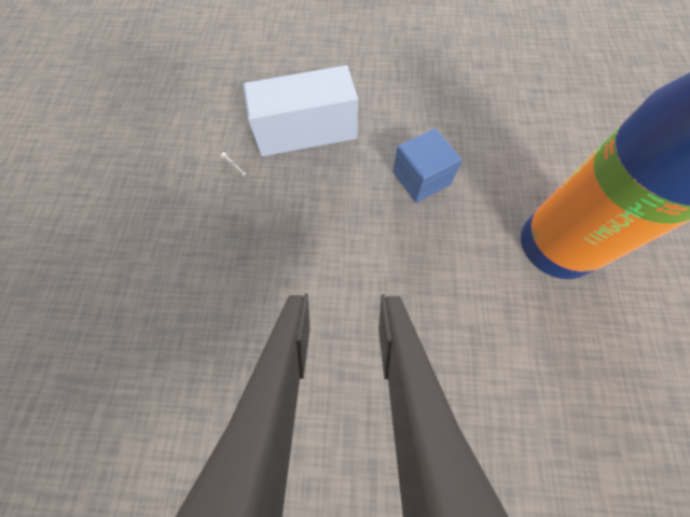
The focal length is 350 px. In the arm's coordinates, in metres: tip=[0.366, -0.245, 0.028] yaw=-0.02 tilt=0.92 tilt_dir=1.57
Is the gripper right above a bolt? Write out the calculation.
Bolt: pixel (232, 164)
Spot straight below the gripper: (346, 340)
Offset right in the picture ≈ -0.080 m
Offset up in the picture ≈ 0.119 m
Picture right, in the arm's axes = (cos(yaw), sin(yaw)) = (cos(-0.02), sin(-0.02)) = (1.000, -0.020)
Picture up, in the arm's axes = (-sin(yaw), cos(yaw)) = (0.020, 1.000)
Move = offset right × picture right + offset up × picture up = -0.080 × (1.000, -0.020) + 0.119 × (0.020, 1.000) = (-0.078, 0.121) m
Target = tip + move = (0.366, -0.245) + (-0.078, 0.121) = (0.288, -0.124) m
Length of the move = √((-0.078)² + 0.121²) = 0.144 m
Lined up (within 0.02 m)? 0.144 ≥ 0.02, so no
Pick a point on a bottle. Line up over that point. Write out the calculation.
Bottle: pixel (619, 191)
Spot straight below the gripper: (346, 340)
Offset right in the picture ≈ 0.112 m
Offset up in the picture ≈ 0.050 m
Picture right, in the arm's axes = (cos(yaw), sin(yaw)) = (cos(-0.02), sin(-0.02)) = (1.000, -0.020)
Picture up, in the arm's axes = (-sin(yaw), cos(yaw)) = (0.020, 1.000)
Move = offset right × picture right + offset up × picture up = 0.112 × (1.000, -0.020) + 0.050 × (0.020, 1.000) = (0.113, 0.048) m
Target = tip + move = (0.366, -0.245) + (0.113, 0.048) = (0.479, -0.197) m
Length of the move = √(0.113² + 0.048²) = 0.123 m
Lined up to begin with (within 0.02 m)? 0.123 ≥ 0.02, so no
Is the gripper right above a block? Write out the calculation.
Block: pixel (426, 165)
Spot straight below the gripper: (346, 340)
Offset right in the picture ≈ 0.047 m
Offset up in the picture ≈ 0.100 m
Picture right, in the arm's axes = (cos(yaw), sin(yaw)) = (cos(-0.02), sin(-0.02)) = (1.000, -0.020)
Picture up, in the arm's axes = (-sin(yaw), cos(yaw)) = (0.020, 1.000)
Move = offset right × picture right + offset up × picture up = 0.047 × (1.000, -0.020) + 0.100 × (0.020, 1.000) = (0.049, 0.099) m
Target = tip + move = (0.366, -0.245) + (0.049, 0.099) = (0.415, -0.146) m
Length of the move = √(0.049² + 0.099²) = 0.110 m
Lined up (within 0.02 m)? 0.110 ≥ 0.02, so no
